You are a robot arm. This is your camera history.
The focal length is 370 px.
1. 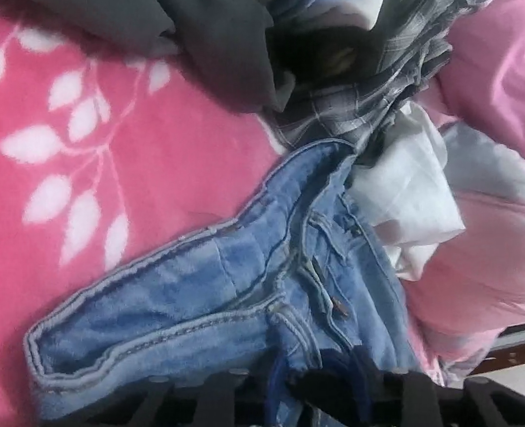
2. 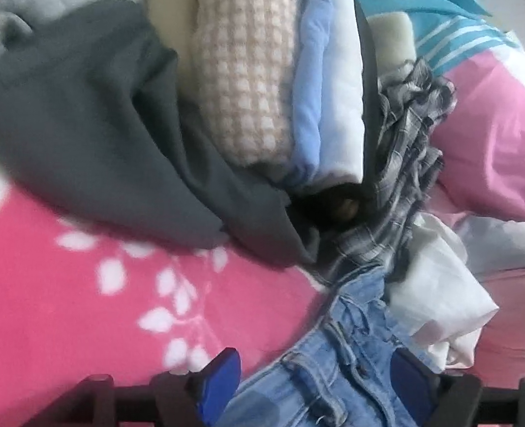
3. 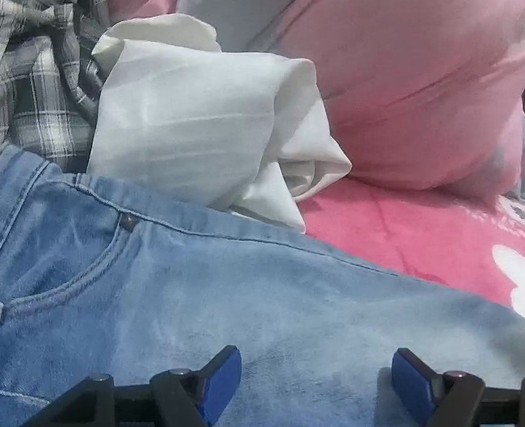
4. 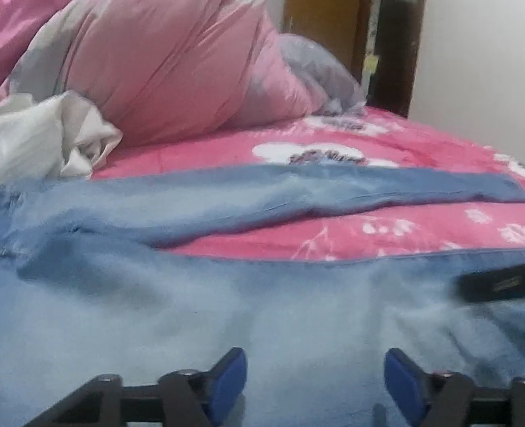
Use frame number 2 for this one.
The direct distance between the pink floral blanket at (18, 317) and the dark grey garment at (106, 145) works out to 0.096m.
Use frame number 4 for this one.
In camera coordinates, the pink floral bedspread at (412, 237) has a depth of 0.323m.
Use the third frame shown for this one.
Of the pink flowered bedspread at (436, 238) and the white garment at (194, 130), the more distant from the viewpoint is the pink flowered bedspread.
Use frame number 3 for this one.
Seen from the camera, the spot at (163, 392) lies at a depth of 0.084m.
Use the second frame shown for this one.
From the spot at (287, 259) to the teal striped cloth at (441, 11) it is 0.484m.
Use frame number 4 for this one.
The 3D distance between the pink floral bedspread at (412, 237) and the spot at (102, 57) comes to 0.502m.
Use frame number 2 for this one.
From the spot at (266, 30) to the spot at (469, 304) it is 0.398m.
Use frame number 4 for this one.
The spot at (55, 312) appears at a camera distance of 0.205m.
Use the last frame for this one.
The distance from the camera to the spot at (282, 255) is 0.288m.
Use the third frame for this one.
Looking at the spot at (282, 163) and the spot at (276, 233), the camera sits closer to the spot at (276, 233).
